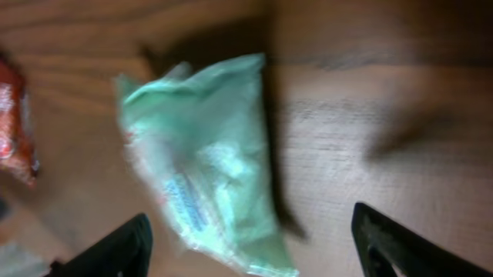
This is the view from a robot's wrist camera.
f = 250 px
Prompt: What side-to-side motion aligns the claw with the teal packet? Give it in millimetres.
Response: Probably 22 millimetres to the left.

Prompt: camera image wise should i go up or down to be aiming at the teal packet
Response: Shift up, then it points at the teal packet.

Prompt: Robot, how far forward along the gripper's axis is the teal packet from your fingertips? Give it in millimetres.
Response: About 25 millimetres, forward only.

